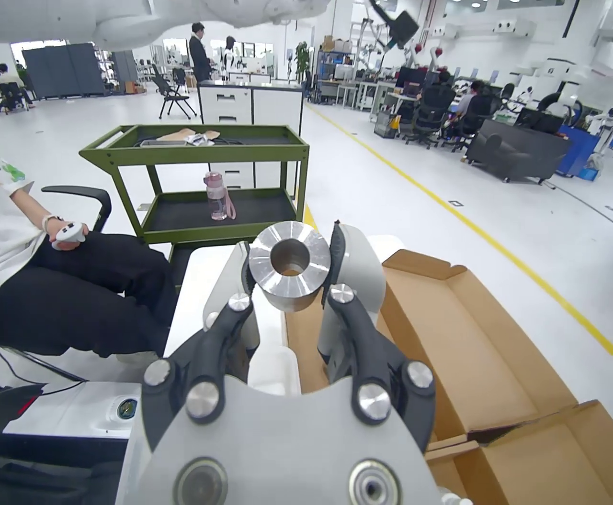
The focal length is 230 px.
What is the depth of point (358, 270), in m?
0.100
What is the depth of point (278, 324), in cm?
45.4
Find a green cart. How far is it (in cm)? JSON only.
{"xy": [179, 220], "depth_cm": 100.1}
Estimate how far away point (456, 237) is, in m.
1.698
